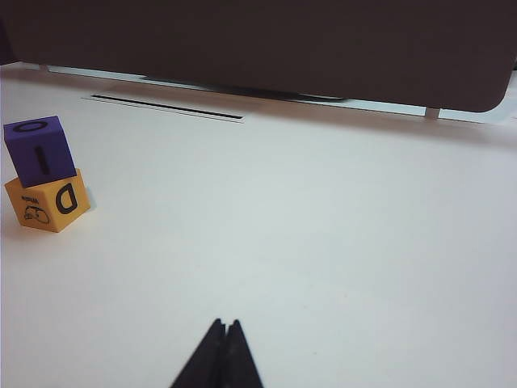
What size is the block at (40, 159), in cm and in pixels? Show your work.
Real span: about 6.5 cm
Endpoints: (31, 120), (46, 182)
Span in the image = sqrt((46 - 31)^2 + (182 - 120)^2) = 64 px
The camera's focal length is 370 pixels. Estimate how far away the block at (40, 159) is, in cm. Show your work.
Distance = focal length * real span / span in the image = 370 * 6.5 / 64 = 37.6 cm
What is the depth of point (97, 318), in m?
0.29
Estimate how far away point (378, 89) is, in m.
0.68
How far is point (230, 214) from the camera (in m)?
0.41
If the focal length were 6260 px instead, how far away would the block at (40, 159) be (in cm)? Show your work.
Distance = focal length * real span / span in the image = 6260 * 6.5 / 64 = 635.8 cm
